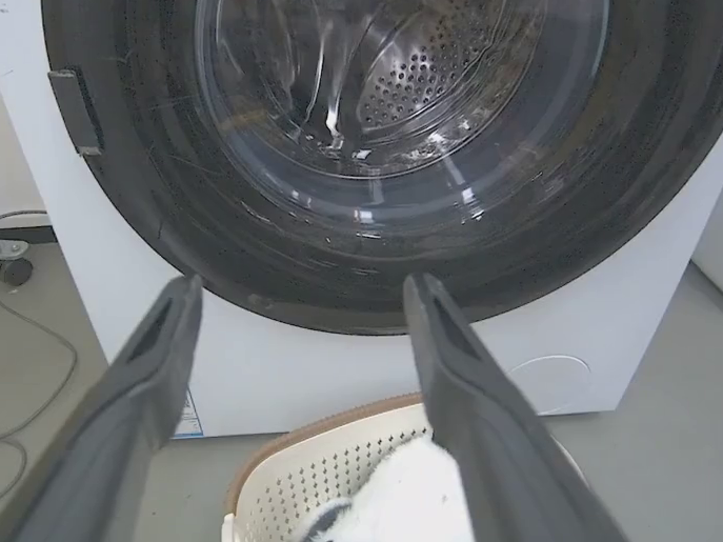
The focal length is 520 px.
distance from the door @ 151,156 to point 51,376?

56.0 cm

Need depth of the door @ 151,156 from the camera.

38.5 cm

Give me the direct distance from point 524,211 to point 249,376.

33.9 cm

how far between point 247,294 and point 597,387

45.0 cm

